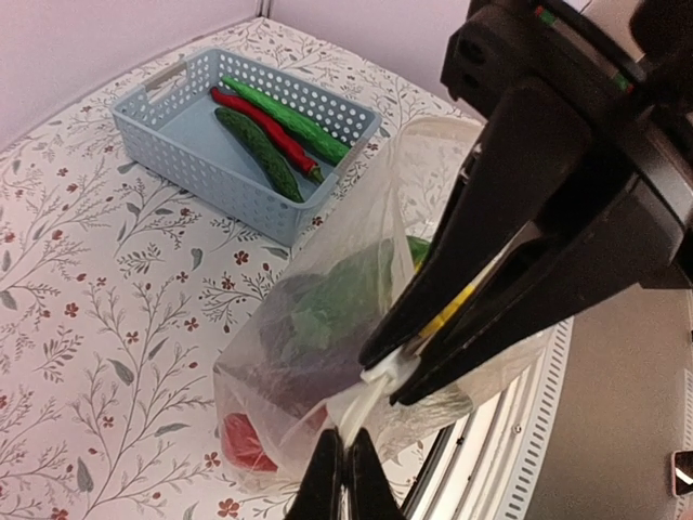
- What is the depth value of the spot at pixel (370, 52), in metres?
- It's roughly 0.760 m from the lens.
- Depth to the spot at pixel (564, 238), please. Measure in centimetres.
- That's 7.3 cm.
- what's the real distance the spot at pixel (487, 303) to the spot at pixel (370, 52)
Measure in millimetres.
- 827 mm
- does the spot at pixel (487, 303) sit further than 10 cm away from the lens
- no
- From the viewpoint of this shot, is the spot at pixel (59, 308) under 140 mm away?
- no
